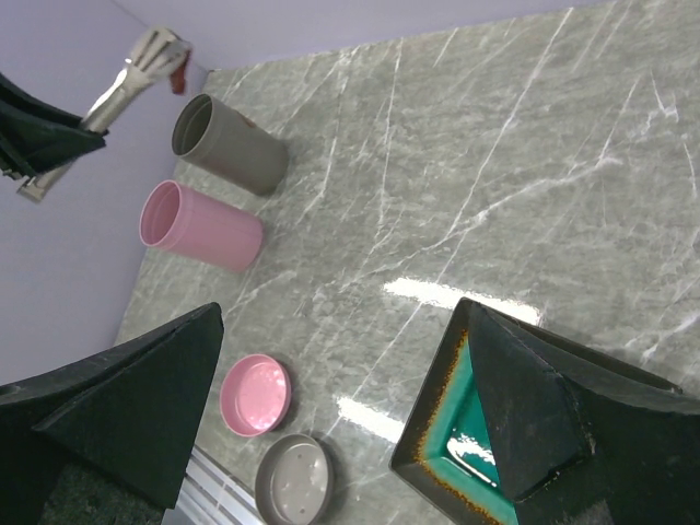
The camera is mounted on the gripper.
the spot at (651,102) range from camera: 43.0 centimeters
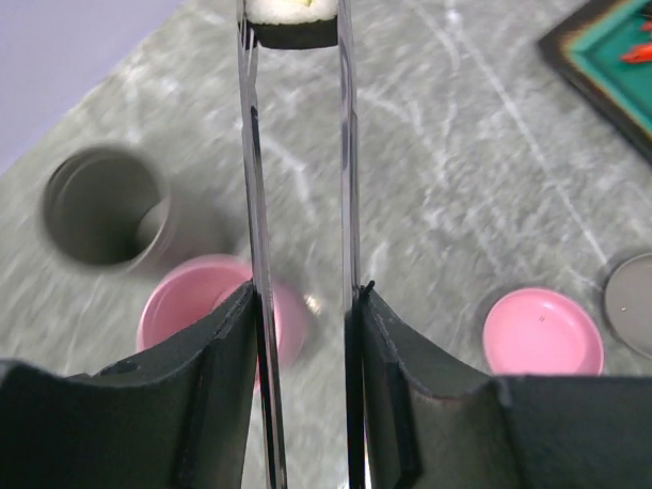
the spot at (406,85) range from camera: 48.9 centimeters
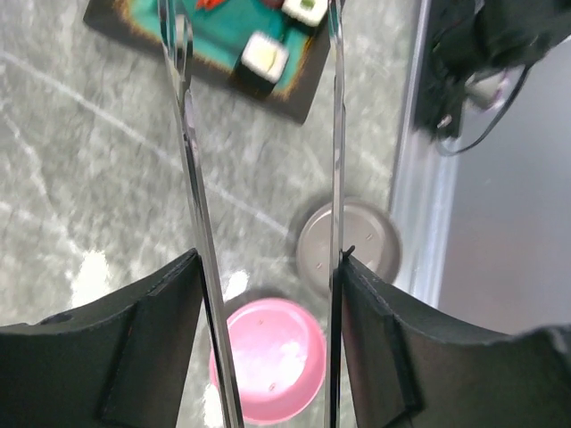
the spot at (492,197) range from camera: 47.6 centimeters
